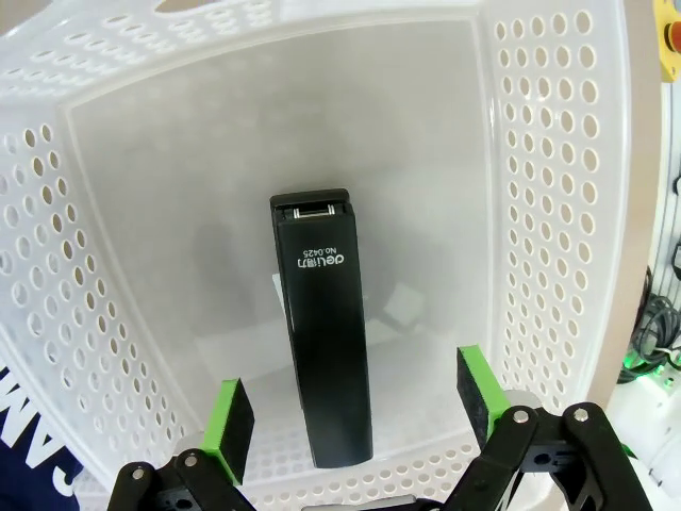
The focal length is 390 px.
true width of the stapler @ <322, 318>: 2.8 cm
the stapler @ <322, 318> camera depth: 13.6 cm
